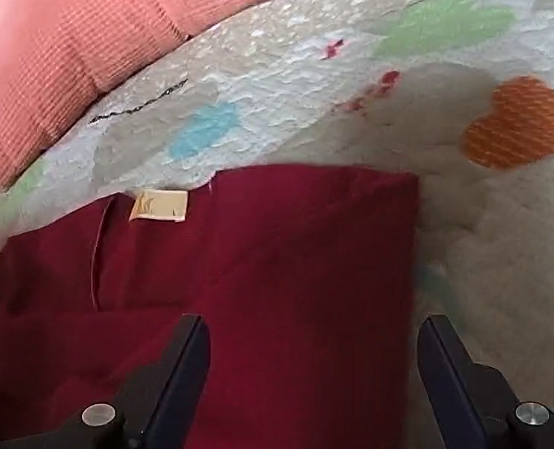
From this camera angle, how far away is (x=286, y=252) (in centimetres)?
19.4

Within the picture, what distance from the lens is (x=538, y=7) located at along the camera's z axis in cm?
22.2

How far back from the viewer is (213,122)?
315 mm

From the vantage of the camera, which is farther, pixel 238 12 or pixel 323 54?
pixel 238 12

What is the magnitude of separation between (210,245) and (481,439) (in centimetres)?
18.3

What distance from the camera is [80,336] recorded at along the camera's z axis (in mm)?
244

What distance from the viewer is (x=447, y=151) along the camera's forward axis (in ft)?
0.662

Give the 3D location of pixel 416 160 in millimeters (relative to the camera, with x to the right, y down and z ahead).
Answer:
(66, -30, 208)

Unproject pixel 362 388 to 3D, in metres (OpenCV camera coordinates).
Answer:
(0.029, 0.057, 0.149)

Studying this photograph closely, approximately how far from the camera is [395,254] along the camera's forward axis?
176mm

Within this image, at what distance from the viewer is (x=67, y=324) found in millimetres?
255

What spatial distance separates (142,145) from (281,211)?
0.570 feet

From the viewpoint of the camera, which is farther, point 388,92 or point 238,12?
point 238,12

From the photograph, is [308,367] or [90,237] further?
[90,237]

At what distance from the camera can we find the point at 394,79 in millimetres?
242

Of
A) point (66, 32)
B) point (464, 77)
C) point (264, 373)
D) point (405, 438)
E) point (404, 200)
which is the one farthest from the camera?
point (66, 32)

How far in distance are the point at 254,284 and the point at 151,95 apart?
272mm

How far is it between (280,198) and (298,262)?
0.050 m

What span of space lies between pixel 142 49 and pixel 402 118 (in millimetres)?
307

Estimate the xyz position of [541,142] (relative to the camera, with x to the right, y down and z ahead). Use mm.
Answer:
(119, -37, 179)

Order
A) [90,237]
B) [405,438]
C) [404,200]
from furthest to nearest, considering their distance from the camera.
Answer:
[90,237]
[404,200]
[405,438]

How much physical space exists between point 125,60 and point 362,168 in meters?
0.319

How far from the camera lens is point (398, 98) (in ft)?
0.761
